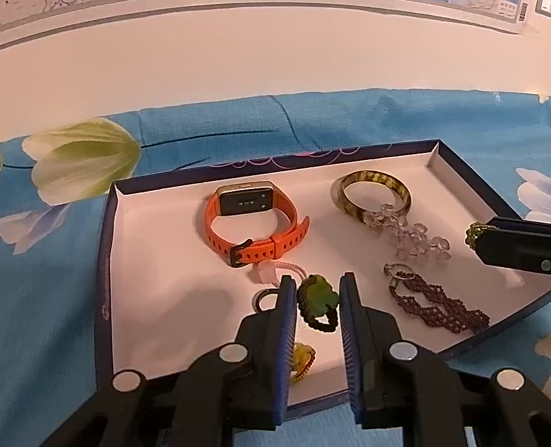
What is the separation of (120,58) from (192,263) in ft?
0.65

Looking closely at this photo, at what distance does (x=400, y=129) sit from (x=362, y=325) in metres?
0.34

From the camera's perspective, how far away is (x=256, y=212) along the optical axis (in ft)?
0.88

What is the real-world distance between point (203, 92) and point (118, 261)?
0.18m

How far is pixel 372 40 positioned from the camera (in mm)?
322

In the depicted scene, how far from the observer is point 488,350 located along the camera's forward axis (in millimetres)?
182

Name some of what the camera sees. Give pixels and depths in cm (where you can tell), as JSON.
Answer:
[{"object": "dark blue tray", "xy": [106, 261], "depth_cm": 20.2}, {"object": "green ring", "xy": [320, 302]}, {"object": "dark red bracelet", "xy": [436, 304]}, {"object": "orange watch", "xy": [253, 221], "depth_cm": 26.3}, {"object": "bangle", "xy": [373, 196]}]

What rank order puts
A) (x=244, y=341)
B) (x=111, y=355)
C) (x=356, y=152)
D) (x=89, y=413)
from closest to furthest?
(x=89, y=413) → (x=244, y=341) → (x=111, y=355) → (x=356, y=152)

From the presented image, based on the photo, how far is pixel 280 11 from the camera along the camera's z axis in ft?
0.92

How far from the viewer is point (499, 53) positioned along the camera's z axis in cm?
36.4

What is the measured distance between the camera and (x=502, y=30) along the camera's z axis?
0.34m

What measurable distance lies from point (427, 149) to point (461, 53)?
166 millimetres

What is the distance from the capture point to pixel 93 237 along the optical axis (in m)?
0.24

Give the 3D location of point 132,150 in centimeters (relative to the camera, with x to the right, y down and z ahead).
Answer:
(-13.7, -6.7, 31.0)

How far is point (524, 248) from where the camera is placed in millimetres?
130

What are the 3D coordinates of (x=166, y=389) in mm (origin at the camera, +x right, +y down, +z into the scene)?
(-28, 42, 78)

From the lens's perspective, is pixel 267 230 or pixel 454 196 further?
pixel 454 196

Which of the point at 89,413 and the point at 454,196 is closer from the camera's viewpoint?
the point at 89,413
